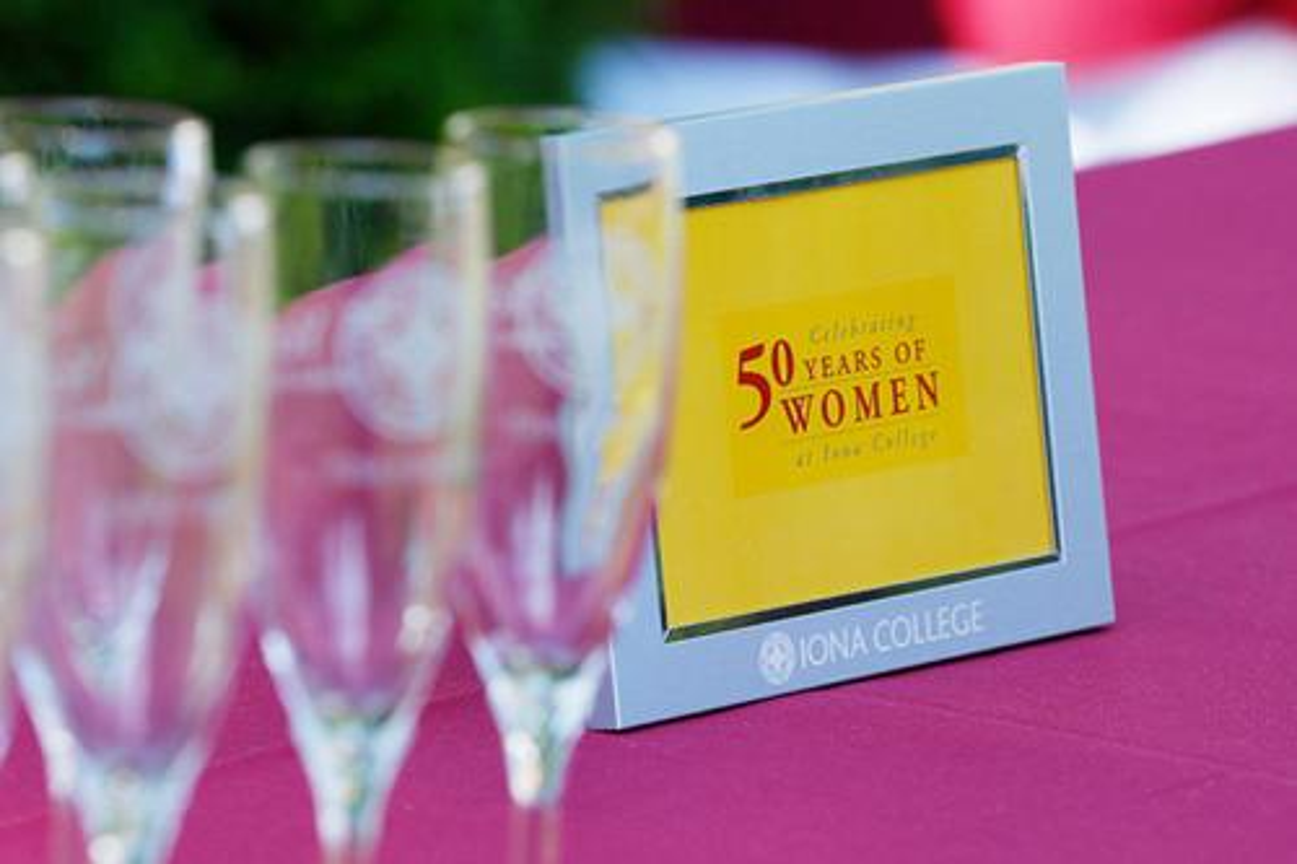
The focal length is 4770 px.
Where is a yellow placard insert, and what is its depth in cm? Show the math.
Location: (857, 395)
Edges: (758, 613), (955, 167)
Apparent size = √((955 - 758)² + (613 - 167)²) = 488 px
Real size ≈ 11.8 cm
Depth = focal length × real size / apparent size = 4770 × 11.8 / 488 = 115.3 cm
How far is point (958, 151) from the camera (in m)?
1.174
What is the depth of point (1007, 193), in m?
1.187
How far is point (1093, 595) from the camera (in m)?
1.197
